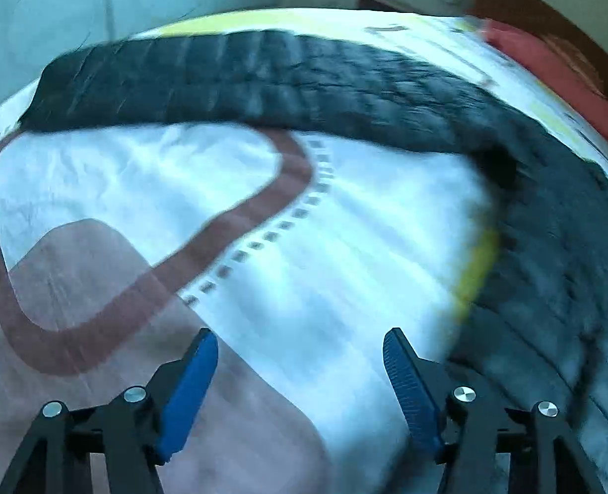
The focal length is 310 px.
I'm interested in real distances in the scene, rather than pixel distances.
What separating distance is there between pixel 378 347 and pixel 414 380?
5.0 cm

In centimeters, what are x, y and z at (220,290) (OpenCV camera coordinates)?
(-3.7, 1.9, 13.3)

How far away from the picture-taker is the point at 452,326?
14.5 centimetres

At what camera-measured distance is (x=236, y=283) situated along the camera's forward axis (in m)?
0.14

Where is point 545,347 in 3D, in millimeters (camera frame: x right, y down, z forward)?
(141, 56, 129)

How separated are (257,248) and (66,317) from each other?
0.333ft

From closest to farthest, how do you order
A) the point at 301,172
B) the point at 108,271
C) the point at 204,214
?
the point at 108,271
the point at 204,214
the point at 301,172

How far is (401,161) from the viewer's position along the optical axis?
0.673ft

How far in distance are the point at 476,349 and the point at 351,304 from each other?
67 millimetres

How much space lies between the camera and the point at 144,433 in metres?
0.06

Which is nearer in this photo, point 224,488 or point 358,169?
point 224,488

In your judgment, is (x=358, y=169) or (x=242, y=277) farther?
(x=358, y=169)

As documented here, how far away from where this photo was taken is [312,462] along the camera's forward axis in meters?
0.10

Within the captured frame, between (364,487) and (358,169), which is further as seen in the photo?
(358,169)

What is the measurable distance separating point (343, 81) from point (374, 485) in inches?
10.48

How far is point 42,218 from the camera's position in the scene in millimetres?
130

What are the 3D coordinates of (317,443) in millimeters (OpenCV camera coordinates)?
(6, 80, 107)

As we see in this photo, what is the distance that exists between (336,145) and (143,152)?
0.415ft

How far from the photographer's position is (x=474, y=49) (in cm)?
60.9

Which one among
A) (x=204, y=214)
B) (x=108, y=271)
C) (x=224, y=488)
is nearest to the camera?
(x=224, y=488)

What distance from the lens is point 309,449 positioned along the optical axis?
0.10 metres

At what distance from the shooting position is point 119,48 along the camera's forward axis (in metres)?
0.21

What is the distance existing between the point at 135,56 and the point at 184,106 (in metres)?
0.11
